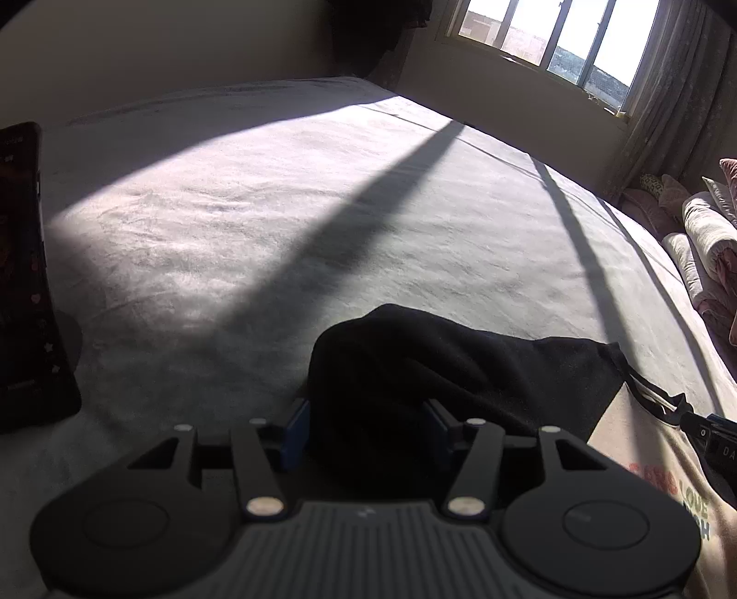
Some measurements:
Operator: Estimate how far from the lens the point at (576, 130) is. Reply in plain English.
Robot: 67.8in, roughly.
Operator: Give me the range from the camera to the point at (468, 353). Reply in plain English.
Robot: That's 9.1in.
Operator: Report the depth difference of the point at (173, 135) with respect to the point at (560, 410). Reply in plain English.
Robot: Roughly 7.5in.
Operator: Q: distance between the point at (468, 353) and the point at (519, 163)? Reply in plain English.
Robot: They're about 38.1in apart.
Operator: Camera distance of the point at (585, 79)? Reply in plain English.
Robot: Somewhere near 61.7in.
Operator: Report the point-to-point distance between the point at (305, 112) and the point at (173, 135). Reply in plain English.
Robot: My estimate is 13.8in.
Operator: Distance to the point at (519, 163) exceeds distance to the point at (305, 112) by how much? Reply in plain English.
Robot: Looks like 10.1in.
